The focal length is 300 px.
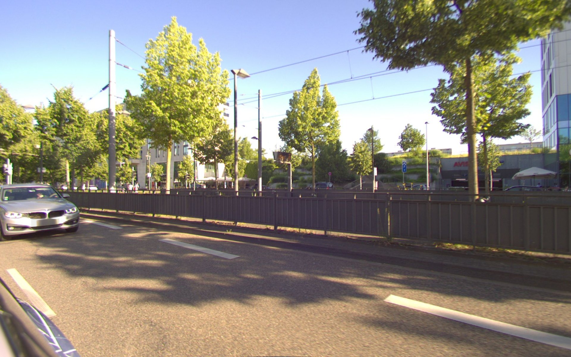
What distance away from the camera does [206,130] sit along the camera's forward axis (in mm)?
11154

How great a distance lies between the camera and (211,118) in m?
11.8

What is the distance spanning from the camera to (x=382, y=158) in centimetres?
4957

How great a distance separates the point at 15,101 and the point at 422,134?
59196 mm

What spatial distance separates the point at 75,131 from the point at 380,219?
18445 mm

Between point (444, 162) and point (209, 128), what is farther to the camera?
point (444, 162)

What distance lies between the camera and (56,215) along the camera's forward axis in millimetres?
9323

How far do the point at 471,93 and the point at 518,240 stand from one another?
2.61 m

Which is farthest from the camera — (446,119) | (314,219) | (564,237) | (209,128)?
(446,119)

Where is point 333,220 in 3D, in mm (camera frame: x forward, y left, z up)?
(6568, -1151, -915)

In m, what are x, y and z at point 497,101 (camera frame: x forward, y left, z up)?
(14.47, -10.58, 3.62)

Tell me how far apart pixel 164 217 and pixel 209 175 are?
66.0 metres

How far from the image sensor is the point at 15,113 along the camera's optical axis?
2941 centimetres

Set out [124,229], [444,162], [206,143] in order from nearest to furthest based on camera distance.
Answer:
[124,229] < [206,143] < [444,162]

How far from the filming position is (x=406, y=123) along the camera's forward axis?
56.0 metres

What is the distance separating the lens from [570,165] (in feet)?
159

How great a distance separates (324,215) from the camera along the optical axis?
22.1 feet

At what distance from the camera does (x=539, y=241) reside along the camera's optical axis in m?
4.52

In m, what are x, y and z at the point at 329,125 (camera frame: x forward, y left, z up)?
(21.12, -3.45, 3.58)

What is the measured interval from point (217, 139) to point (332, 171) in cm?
2415

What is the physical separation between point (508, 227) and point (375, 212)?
2154mm

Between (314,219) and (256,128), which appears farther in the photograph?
(256,128)

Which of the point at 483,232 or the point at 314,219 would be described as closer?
the point at 483,232
